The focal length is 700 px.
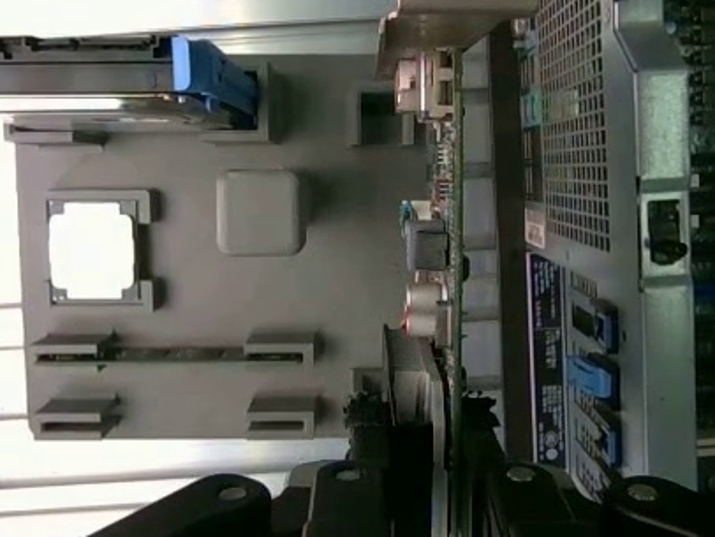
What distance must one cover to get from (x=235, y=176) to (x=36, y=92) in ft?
0.22

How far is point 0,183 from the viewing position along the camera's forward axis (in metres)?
0.38

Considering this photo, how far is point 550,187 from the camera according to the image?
30.8 centimetres

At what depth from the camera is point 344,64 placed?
0.36 meters

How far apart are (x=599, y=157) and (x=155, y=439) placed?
28.2 centimetres

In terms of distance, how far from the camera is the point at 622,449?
0.24m

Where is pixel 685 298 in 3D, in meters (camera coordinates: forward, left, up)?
(0.211, -0.102, -0.009)

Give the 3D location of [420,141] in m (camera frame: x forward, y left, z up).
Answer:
(0.364, -0.033, 0.068)

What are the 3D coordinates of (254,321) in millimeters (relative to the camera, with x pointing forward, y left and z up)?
(381, 56, -28)

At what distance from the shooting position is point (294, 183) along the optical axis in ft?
0.76

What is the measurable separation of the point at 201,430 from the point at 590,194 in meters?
0.25

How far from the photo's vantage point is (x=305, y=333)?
0.38m

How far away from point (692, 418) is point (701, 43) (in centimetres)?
21.6

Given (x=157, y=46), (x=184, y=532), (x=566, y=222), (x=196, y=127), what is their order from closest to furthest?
(x=184, y=532)
(x=157, y=46)
(x=566, y=222)
(x=196, y=127)

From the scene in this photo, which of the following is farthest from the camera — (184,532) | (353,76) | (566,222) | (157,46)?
(353,76)

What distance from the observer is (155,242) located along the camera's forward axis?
375 millimetres

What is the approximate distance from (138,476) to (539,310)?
0.24 metres

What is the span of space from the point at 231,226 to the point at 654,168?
13.6 cm

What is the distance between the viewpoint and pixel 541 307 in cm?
36.7

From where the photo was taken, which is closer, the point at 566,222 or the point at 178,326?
the point at 566,222

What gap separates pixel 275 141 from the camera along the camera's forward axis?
1.136ft

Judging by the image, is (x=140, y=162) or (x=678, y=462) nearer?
(x=678, y=462)
